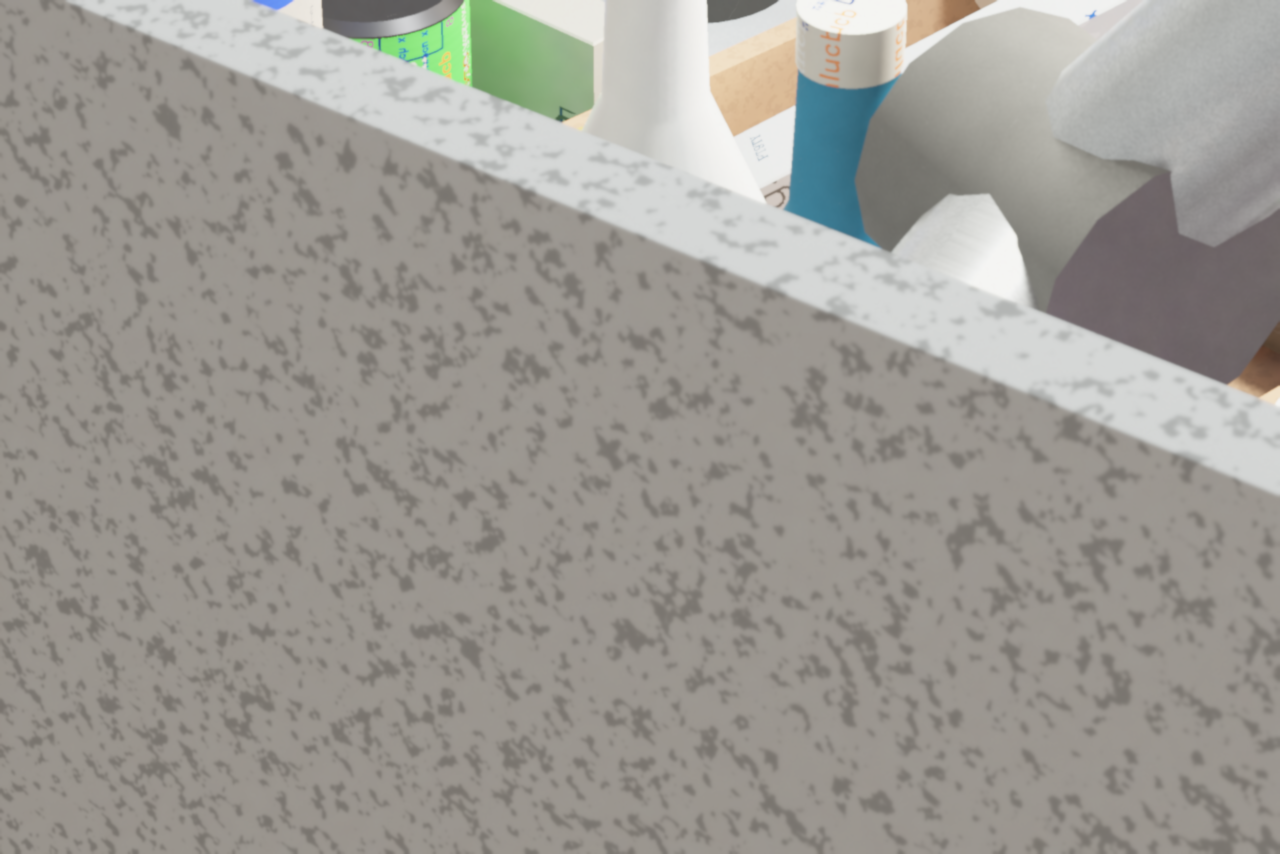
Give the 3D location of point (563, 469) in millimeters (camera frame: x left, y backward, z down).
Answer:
(13, -678, 7)

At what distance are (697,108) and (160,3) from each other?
17.70 inches

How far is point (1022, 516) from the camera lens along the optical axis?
0.61 m

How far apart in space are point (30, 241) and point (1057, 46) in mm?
358

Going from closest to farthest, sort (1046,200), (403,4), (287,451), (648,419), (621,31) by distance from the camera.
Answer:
1. (648,419)
2. (287,451)
3. (1046,200)
4. (621,31)
5. (403,4)

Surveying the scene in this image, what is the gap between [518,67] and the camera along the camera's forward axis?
150.5 centimetres

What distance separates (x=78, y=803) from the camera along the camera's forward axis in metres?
0.83

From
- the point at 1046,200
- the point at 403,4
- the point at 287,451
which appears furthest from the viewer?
the point at 403,4

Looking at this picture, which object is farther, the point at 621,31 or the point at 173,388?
the point at 621,31

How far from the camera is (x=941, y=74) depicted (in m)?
1.01

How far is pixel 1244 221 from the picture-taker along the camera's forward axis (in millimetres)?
978

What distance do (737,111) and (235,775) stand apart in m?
0.74

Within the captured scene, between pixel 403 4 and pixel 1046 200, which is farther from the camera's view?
pixel 403 4

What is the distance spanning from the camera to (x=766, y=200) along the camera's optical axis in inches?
51.75

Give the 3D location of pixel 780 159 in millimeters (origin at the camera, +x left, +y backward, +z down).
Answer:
(-48, -1318, -91)

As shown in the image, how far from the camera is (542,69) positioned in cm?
149.6

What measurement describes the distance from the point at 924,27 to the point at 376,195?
892mm

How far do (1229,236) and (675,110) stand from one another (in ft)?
0.68

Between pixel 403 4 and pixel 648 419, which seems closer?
pixel 648 419

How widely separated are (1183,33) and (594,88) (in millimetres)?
549

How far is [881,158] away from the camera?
40.27 inches

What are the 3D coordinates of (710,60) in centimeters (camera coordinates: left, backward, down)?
(-2.7, -147.8, -13.9)

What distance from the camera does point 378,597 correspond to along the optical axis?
2.390 ft
